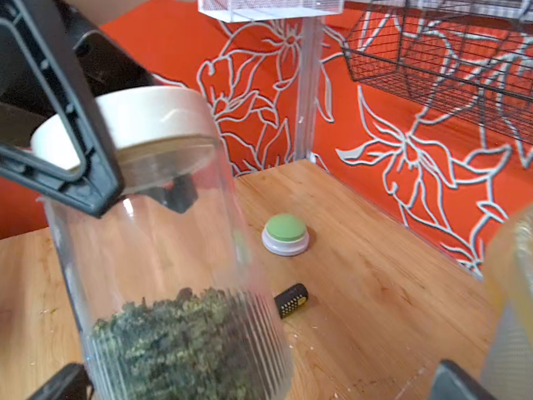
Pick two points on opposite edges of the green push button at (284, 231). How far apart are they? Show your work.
True span ≈ 8.2 cm
Opposite edges: (280, 214), (290, 256)
Apparent span = √((290 - 280)² + (256 - 214)²) = 43 px
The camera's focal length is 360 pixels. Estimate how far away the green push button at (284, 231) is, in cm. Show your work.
Depth = focal length · true span / apparent span = 360 · 8.2 / 43 = 68.7 cm
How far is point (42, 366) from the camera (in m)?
0.454
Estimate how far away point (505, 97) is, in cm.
53.4
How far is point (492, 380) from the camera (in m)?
0.277
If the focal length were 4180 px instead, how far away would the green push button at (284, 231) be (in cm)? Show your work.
Depth = focal length · true span / apparent span = 4180 · 8.2 / 43 = 797.1 cm
